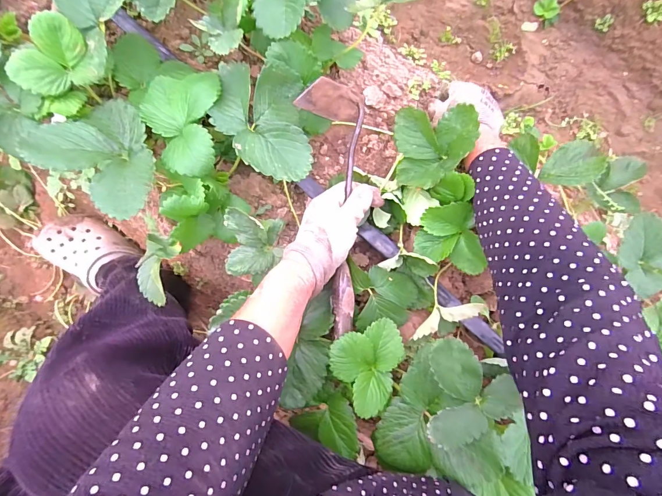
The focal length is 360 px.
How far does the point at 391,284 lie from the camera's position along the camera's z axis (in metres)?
0.437

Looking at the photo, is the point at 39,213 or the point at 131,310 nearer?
the point at 131,310

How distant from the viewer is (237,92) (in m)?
0.393

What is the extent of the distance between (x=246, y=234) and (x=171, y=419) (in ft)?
0.690

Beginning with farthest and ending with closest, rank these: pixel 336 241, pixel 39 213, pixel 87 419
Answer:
1. pixel 39 213
2. pixel 336 241
3. pixel 87 419

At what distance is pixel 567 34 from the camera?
66.7cm

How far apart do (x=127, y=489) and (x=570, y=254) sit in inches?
14.40

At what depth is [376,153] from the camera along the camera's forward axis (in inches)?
19.64

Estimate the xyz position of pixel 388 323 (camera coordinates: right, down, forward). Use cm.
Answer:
(7.0, 9.2, 43.1)

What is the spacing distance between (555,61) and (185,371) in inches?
32.04

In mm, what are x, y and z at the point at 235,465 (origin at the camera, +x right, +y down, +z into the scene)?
(-69, 157, 256)

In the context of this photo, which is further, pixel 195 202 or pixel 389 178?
pixel 389 178

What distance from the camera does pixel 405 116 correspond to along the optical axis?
1.409 ft

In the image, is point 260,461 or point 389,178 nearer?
point 260,461

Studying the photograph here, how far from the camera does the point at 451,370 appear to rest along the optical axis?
36.9cm

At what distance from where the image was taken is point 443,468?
382mm

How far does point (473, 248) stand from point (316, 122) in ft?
0.833

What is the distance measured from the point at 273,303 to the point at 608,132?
77.2cm

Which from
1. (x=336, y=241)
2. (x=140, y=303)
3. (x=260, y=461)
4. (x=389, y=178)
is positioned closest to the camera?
(x=260, y=461)

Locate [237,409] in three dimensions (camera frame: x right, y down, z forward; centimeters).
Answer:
(-7.1, 12.1, 26.7)

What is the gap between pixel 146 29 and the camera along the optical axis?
1.570ft

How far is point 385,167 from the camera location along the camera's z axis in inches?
19.75

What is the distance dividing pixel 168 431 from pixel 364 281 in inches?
9.90
